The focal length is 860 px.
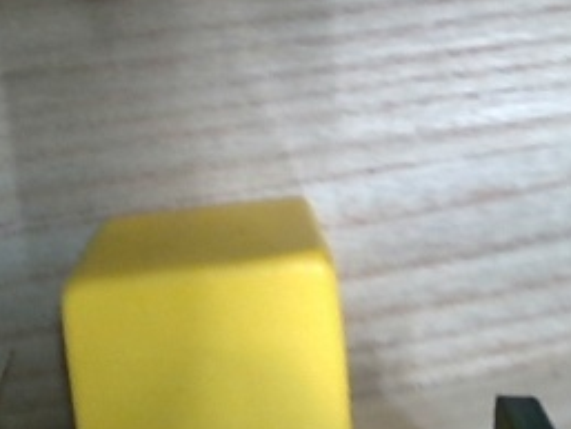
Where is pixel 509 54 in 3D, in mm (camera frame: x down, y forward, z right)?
(-37, 197, 52)

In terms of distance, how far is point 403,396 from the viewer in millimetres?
211

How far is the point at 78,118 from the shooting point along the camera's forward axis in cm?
19.3

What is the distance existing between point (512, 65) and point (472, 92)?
0.01 m

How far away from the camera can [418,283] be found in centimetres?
20.7

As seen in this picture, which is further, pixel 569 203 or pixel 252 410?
pixel 569 203

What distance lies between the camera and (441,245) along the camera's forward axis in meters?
0.21

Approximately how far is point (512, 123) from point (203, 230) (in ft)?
0.25

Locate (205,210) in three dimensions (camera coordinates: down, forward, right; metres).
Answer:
(-0.001, 0.195, -0.018)

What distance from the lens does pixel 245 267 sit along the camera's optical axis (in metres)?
0.15

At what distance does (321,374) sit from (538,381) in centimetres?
7.7

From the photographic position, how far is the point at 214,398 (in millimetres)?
156

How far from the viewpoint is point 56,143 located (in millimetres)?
194

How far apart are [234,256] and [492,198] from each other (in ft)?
0.25

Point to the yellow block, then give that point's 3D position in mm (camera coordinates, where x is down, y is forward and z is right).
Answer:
[209,363], at (26, 155, -13)

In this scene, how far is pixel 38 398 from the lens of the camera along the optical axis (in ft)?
0.68

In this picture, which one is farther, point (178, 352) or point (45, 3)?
point (45, 3)

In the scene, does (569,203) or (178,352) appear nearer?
(178,352)
